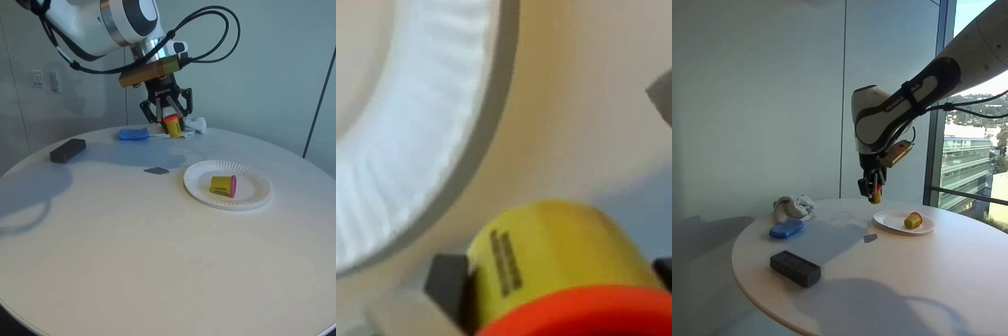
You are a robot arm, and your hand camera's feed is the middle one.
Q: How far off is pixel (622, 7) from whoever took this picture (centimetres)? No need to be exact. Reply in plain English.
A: It's about 27 centimetres away.
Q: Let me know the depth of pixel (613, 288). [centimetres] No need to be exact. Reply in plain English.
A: 12 centimetres from the camera.
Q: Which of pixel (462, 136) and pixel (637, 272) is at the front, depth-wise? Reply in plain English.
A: Pixel (637, 272) is closer.
